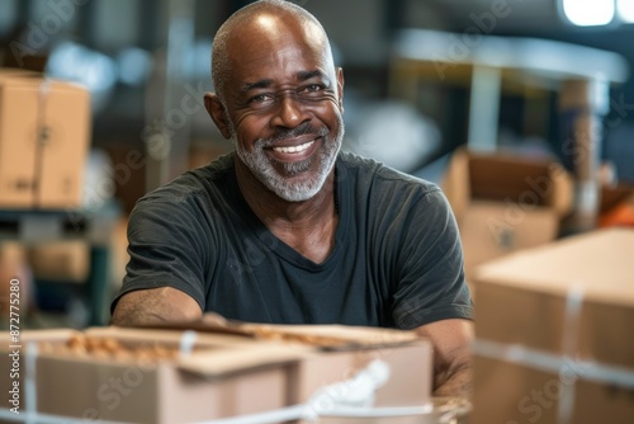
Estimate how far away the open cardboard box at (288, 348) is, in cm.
137.1
